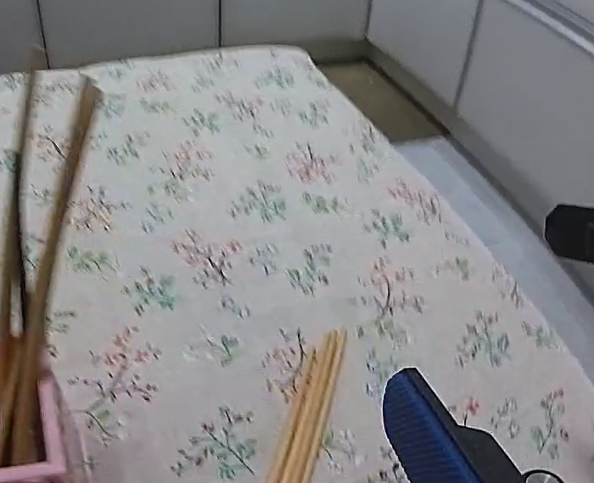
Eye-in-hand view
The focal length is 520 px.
Query: Let me know the depth of the point at [333, 328]. (Unit: centimeters) Reply in plain English.
Result: The distance between the lens and the point at [333, 328] is 36.1 centimetres.
Query: What depth would a depth sensor at the camera report for the point at [140, 351], in centimeters? Reply in plain English.
Result: Looking through the camera, the point at [140, 351] is about 32.7 centimetres away.
Query: camera to the point at [391, 131] distance pls
(Unit: centimeters) Reply in plain English.
Result: The range from the camera to the point at [391, 131] is 114.8 centimetres.
Query: Give the depth of the point at [397, 106] relative to the camera. (Unit: centimeters) Reply in plain English.
Result: The point at [397, 106] sits 123.7 centimetres from the camera.
Query: I need to know which is nearer the camera, the point at [358, 48] or the point at [579, 169]. Reply in plain English.
Result: Looking at the point at [358, 48] and the point at [579, 169], the camera sits closer to the point at [579, 169].
Query: Range to the point at [230, 40], in centimeters? Reply in plain English.
Result: The depth of the point at [230, 40] is 117.3 centimetres.
Query: What distance separates the point at [230, 40] from the point at [140, 351], in centimeters? Reply in plain English.
Result: Straight-line distance, the point at [230, 40] to the point at [140, 351]: 101.0 centimetres.
